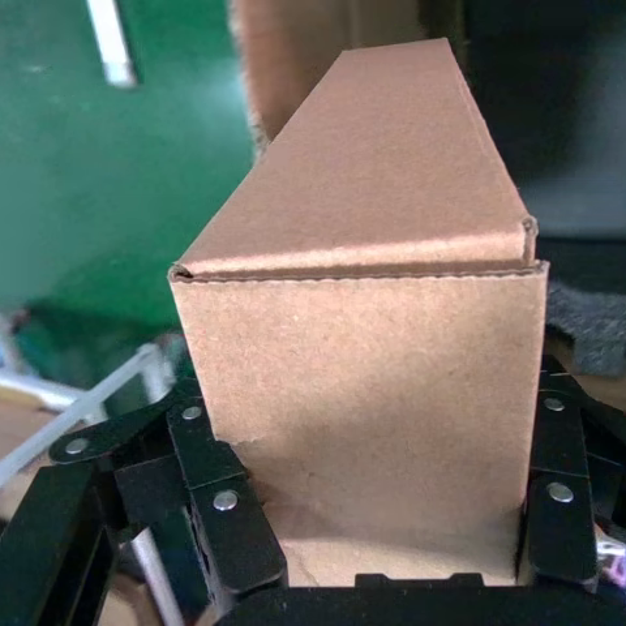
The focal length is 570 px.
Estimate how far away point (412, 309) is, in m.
0.088
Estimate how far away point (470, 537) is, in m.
0.110
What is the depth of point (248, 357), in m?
0.099
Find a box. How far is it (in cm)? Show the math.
Pixel: (408, 459)
Edges: (200, 381), (546, 282)
Span in the image = √((546 − 200)² + (381 − 282)²) = 360 px
Physical span ≈ 6.1 cm
Depth = focal length × physical span ÷ span in the image = 570 × 6.1 ÷ 360 = 9.7 cm
